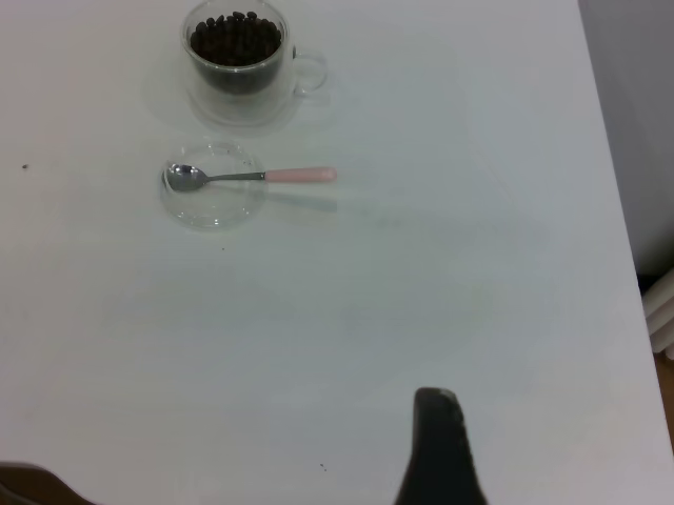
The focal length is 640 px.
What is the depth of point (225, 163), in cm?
55.2
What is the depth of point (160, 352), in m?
0.470
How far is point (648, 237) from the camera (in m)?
1.249
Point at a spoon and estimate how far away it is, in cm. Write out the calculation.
Position in the image: (183, 178)
Endpoints: (166, 177), (329, 181)
Apparent size = sqrt((329 - 166)**2 + (181 - 177)**2) = 163 px
True size ~ 13.7 cm
Depth = focal length * true size / apparent size = 640 * 13.7 / 163 = 53.8 cm
